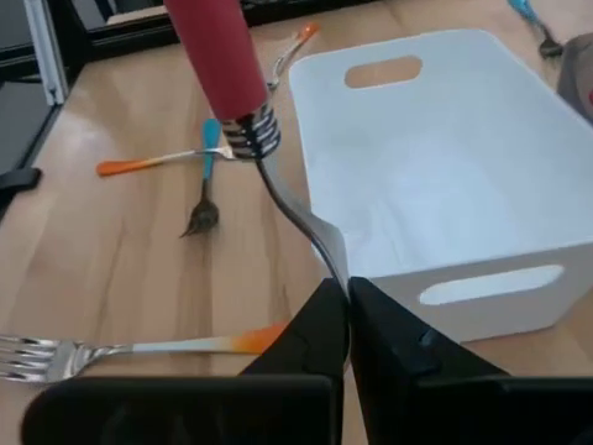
[request] For this image, is the camera closer to the surface at 182,178 or not, when compared with the red-handled fork located at 221,51?
[reply] no
[request] what's the gap in depth from the surface at 444,355 to the surface at 461,72
Give it in millimetres.
[reply] 218 millimetres
[request] Compute the norm of the vector from the surface at 449,281 to the red-handled fork located at 221,51. Give it in millimetres.
[reply] 123 millimetres
[request] Let me know how far beyond the surface at 184,257 the surface at 172,63 sits along the viewing direction. Give it in millimetres.
[reply] 229 millimetres
[request] Estimate how far from the lens the surface at 446,21 is. Give it in millimetres.
[reply] 472 millimetres
[request] Tell me the distance from the camera to the surface at 449,281. Give it in millimetres.
[reply] 151 millimetres
